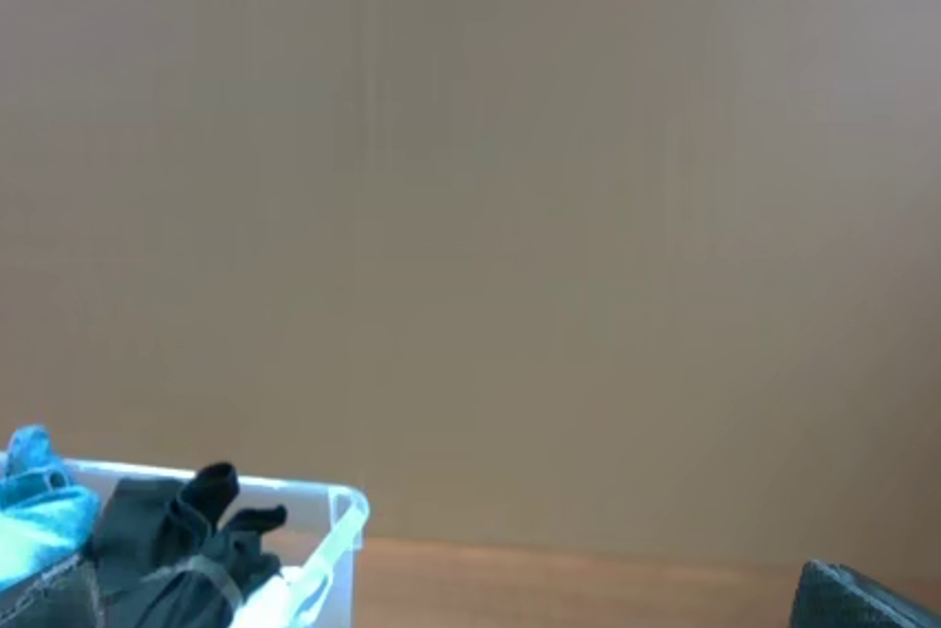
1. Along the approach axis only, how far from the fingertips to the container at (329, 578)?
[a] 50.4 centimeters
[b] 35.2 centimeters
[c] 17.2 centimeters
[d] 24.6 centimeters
[d] 24.6 centimeters
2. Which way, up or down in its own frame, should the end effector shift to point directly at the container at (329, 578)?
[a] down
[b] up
[a] down
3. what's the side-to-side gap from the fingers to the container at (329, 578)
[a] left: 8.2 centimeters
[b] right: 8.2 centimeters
[a] left: 8.2 centimeters
